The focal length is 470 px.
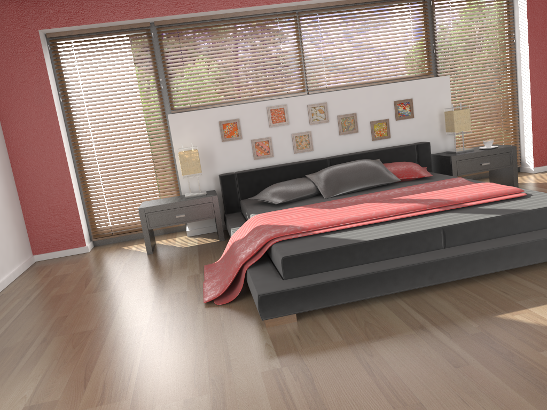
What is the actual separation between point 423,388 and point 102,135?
3965mm

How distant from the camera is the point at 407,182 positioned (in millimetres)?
4176

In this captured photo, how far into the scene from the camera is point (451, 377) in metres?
1.76

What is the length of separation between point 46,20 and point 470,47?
431 centimetres

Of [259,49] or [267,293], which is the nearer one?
[267,293]

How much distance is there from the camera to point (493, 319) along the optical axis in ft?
7.05

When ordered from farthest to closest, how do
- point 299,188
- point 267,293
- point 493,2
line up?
point 493,2
point 299,188
point 267,293

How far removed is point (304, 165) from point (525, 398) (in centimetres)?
323

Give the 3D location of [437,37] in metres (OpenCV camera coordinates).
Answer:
(1.79, -1.84, 5.18)

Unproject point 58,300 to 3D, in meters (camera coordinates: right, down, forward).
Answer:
(-1.50, 0.67, 3.30)

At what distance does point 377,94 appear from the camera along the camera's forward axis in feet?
15.8

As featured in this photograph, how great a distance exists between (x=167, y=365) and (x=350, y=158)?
9.99 feet

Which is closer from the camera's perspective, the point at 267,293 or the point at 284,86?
the point at 267,293

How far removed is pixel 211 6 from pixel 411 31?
2.13 meters

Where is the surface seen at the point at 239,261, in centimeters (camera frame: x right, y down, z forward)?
(-20, 34, 285)

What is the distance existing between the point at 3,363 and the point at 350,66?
13.4 ft

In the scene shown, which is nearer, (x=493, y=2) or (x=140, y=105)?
(x=140, y=105)

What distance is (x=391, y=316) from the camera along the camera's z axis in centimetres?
233

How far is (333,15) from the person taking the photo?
4.94 meters

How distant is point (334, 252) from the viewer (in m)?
2.54

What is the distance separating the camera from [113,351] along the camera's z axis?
238 centimetres

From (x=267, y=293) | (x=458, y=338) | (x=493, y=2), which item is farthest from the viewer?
(x=493, y=2)

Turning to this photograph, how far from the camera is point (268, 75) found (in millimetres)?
4853
